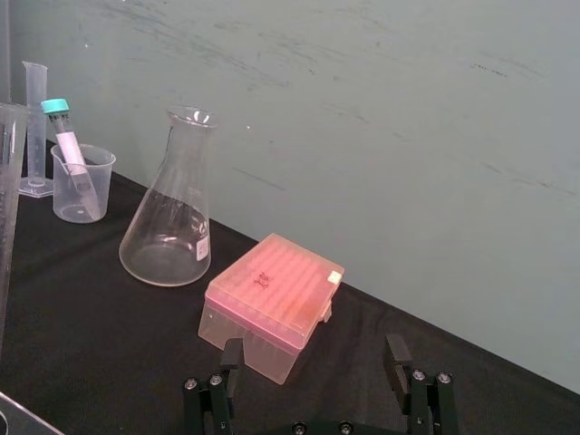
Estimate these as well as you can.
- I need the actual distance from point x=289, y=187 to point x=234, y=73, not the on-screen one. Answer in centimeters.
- Estimated: 23.4 cm.
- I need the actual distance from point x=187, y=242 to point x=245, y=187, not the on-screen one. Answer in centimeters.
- Estimated: 42.2 cm.
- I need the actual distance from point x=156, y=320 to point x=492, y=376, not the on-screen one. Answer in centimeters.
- Estimated: 33.7 cm.
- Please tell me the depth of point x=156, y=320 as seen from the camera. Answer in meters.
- 0.291 m, roughly.
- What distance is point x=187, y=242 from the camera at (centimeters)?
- Around 31.9 cm.
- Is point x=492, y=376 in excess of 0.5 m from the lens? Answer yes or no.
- No.
